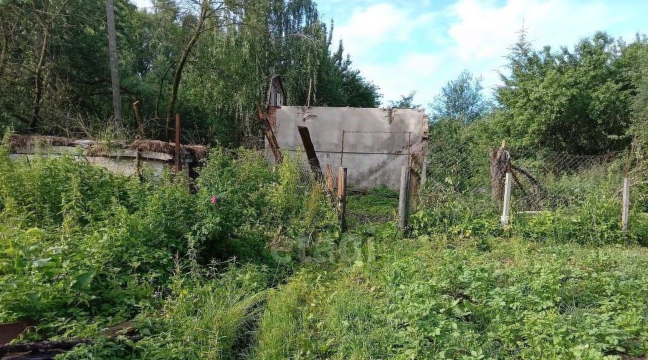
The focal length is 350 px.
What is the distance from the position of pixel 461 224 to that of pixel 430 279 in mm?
3167

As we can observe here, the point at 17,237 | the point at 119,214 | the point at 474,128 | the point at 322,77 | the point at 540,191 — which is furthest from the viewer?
the point at 322,77

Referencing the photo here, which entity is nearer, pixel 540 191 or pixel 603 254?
pixel 603 254

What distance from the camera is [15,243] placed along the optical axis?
337 centimetres

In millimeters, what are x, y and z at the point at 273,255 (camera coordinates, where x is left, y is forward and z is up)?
(759, 5297, -1127)

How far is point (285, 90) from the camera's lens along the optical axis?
1945cm

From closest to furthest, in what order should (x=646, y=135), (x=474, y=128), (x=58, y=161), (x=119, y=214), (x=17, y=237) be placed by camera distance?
(x=17, y=237) < (x=119, y=214) < (x=58, y=161) < (x=646, y=135) < (x=474, y=128)

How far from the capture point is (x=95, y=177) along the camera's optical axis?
558 centimetres

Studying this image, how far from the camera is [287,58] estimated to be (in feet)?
62.8

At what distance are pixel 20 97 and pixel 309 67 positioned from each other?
12061 millimetres

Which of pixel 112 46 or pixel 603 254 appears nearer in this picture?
pixel 603 254

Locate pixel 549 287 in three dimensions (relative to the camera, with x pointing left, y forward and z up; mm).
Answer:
(-2238, 3520, -1071)

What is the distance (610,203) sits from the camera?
654cm

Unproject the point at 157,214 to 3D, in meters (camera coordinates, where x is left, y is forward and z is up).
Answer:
(2.07, 4.43, -0.43)

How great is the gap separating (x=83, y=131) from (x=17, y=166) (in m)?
4.56

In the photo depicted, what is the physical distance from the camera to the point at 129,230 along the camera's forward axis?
4145mm

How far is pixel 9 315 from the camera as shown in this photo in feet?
9.34

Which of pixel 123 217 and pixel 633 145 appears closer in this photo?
pixel 123 217

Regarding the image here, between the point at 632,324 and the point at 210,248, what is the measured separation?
4.56 metres

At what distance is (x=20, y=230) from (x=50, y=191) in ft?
4.04

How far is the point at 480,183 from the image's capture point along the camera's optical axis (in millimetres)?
8430

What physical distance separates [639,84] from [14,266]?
16794 mm

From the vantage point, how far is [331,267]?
5.29m
